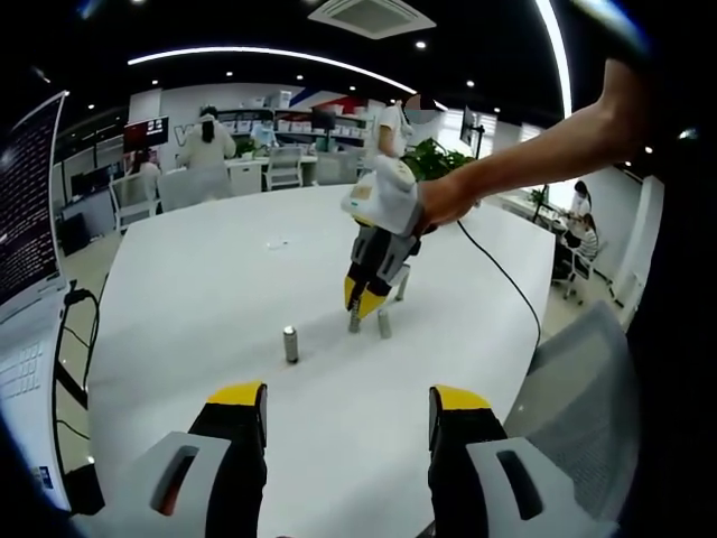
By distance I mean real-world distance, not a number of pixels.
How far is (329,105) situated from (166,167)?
4.25 meters

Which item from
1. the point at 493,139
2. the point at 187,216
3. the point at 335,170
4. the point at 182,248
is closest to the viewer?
the point at 182,248

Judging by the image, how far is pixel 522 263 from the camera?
0.67 meters

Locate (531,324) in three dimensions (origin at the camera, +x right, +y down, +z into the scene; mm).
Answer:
(384, 95, 399)

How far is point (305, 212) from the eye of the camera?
81.4 cm

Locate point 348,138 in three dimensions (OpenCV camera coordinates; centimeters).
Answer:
(-11.2, -355.2, 518.3)

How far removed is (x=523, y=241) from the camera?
92.5 cm

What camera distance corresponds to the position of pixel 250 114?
405.4 centimetres

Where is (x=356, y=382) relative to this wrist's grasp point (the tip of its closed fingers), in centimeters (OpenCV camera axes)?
(0.1, 6.7, 15.8)

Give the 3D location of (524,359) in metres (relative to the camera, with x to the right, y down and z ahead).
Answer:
(0.298, 0.137, 0.316)

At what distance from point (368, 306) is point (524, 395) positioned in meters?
0.32

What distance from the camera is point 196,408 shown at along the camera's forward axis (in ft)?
0.66

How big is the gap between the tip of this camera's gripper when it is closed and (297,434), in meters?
0.15

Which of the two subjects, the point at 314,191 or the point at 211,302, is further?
the point at 314,191

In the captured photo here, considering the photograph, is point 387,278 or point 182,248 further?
point 182,248

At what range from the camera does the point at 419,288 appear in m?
0.47

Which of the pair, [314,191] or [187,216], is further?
[314,191]

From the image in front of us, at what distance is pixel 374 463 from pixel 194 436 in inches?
8.03

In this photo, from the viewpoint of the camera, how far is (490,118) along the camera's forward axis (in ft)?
13.47

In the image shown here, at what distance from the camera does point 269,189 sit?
2.78 metres

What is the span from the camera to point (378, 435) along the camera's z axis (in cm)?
21.5

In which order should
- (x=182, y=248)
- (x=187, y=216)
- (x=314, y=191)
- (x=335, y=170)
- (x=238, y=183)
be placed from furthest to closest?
(x=335, y=170) → (x=238, y=183) → (x=314, y=191) → (x=187, y=216) → (x=182, y=248)

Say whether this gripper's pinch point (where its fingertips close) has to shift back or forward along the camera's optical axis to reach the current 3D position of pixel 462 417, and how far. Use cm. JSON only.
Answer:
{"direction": "back", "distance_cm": 4.1}

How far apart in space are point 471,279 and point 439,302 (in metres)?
0.16

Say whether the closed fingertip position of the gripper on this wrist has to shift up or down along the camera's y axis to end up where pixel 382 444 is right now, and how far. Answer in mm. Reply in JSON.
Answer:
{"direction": "down", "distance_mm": 115}

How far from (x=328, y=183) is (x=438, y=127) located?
4130 mm

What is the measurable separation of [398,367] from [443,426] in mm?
239
